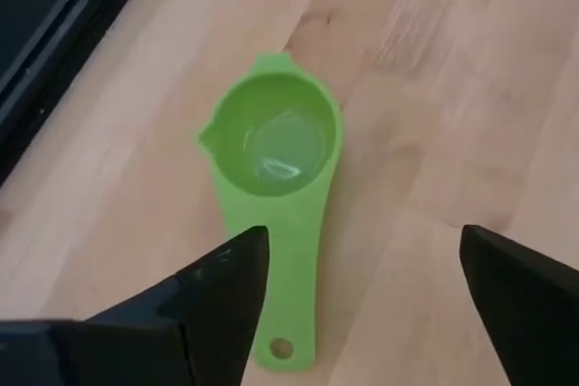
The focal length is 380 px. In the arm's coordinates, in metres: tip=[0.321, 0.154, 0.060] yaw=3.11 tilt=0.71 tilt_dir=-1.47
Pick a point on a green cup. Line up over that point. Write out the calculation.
Green cup: pixel (272, 137)
Spot straight below the gripper: (371, 274)
Offset right in the picture ≈ -0.043 m
Offset up in the picture ≈ 0.061 m
Picture right, in the arm's axes = (cos(yaw), sin(yaw)) = (cos(3.11), sin(3.11)) = (-1.000, 0.032)
Picture up, in the arm's axes = (-sin(yaw), cos(yaw)) = (-0.032, -1.000)
Move = offset right · picture right + offset up · picture up = -0.043 · (-1.000, 0.032) + 0.061 · (-0.032, -1.000) = (0.041, -0.062) m
Goal = tip + move = (0.321, 0.154) + (0.041, -0.062) = (0.362, 0.092) m
Distance to move = √(0.041² + (-0.062)²) = 0.074 m
Already lined up (within 0.02 m)? 0.074 ≥ 0.02, so no
